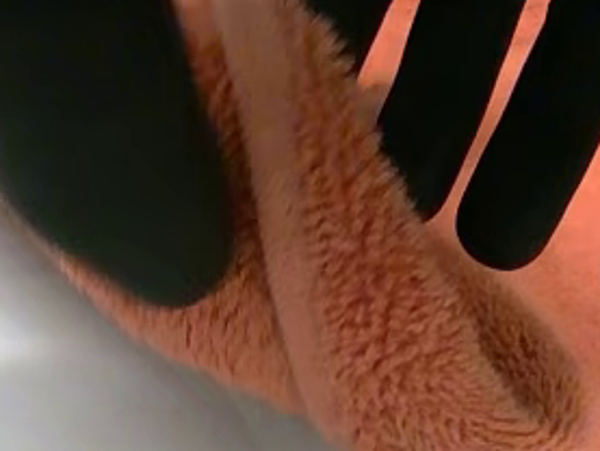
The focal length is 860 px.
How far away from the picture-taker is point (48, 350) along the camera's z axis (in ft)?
0.539

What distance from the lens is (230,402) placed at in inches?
6.62

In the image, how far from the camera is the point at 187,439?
16.1cm

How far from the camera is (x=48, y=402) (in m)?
0.157

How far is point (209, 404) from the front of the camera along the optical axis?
16.6 centimetres

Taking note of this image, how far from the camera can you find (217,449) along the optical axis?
0.161 metres

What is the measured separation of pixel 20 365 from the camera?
0.527ft

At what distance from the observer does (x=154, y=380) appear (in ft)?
0.546

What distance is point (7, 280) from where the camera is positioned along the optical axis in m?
0.171
